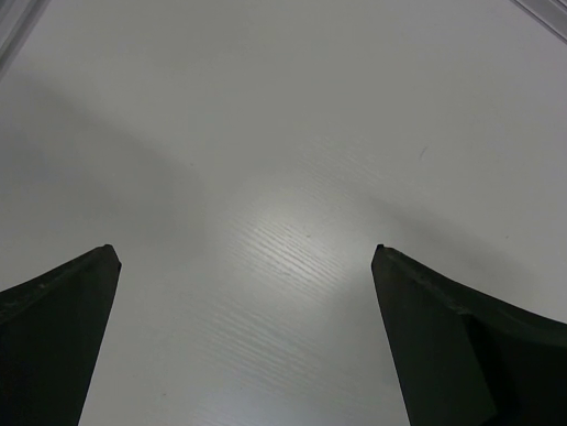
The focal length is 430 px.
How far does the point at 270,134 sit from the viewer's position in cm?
36.7

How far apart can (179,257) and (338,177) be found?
0.504ft

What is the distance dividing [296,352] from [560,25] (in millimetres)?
410

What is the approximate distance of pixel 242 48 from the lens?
1.174 ft

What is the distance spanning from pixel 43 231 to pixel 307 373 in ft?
0.821

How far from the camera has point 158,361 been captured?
0.352 m

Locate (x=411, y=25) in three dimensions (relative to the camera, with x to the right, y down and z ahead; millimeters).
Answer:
(117, -171, 394)

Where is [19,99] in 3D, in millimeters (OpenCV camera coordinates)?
(-204, -87, 318)

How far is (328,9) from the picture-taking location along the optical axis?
14.74 inches

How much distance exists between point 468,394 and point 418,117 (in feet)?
1.142

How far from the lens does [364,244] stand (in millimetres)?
392

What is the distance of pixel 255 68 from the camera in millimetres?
361

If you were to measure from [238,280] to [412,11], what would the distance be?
0.946ft

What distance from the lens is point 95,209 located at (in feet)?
1.099

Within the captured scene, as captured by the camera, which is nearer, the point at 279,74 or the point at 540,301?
the point at 279,74

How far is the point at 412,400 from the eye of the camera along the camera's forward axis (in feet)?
0.381

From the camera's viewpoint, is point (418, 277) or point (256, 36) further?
point (256, 36)

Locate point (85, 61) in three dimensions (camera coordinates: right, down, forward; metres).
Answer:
(-0.157, -0.120, 0.328)

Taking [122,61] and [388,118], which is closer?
[122,61]

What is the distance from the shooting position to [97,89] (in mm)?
332

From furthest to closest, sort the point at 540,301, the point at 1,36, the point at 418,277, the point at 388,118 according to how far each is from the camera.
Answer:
1. the point at 540,301
2. the point at 388,118
3. the point at 1,36
4. the point at 418,277

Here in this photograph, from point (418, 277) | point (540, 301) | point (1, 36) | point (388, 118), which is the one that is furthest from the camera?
point (540, 301)

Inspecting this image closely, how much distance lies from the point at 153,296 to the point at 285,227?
0.407 ft
